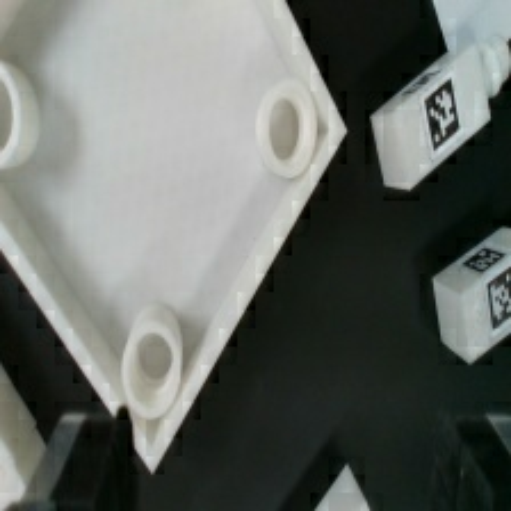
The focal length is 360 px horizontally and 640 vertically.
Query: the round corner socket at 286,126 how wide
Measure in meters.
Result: 0.035 meters
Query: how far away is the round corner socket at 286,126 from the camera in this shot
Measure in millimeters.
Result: 230 millimeters
